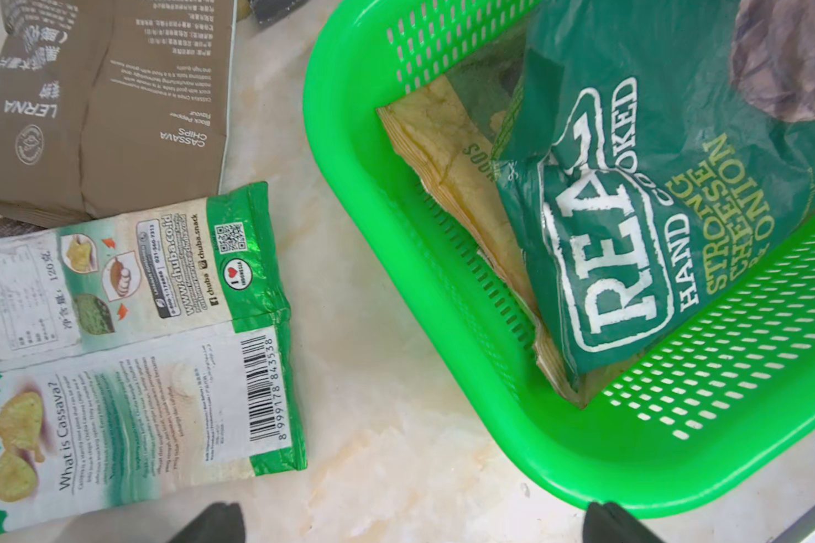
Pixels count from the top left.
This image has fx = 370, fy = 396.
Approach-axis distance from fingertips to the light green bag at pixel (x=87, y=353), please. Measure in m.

Around 0.139 m

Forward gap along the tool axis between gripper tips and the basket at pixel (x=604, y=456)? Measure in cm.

Around 5.1 cm

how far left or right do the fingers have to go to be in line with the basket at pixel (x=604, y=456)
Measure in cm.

Right: 8.8 cm

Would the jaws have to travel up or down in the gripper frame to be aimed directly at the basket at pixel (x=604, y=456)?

Down

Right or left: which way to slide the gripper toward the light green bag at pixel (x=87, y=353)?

Left

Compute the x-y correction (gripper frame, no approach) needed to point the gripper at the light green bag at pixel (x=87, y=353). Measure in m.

Left: 0.204 m and down: 0.050 m

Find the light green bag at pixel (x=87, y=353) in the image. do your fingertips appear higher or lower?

Lower

